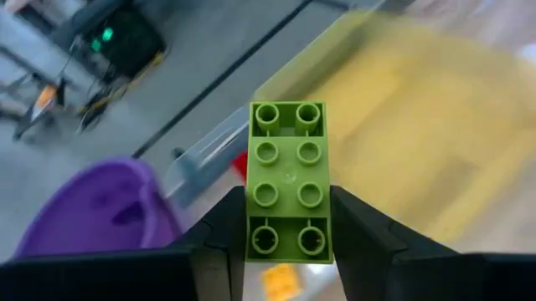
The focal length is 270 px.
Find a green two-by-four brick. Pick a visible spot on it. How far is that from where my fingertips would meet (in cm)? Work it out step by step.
Where the fingertips would meet: at (294, 200), depth ≈ 11.0 cm
Green two-by-four brick: at (287, 181), depth ≈ 10.1 cm
Ahead = object depth − fingertip depth = 10.1 − 11.0 = -0.9 cm
Right of the fingertips ≈ -0.3 cm
Down from the fingertips ≈ -0.9 cm
Total distance = √(ahead² + right² + down²) = √((-0.9)² + (-0.3)² + (-0.9)²) = 1.3 cm
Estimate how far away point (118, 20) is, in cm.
221.8
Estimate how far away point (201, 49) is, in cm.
227.2
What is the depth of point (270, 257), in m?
0.095
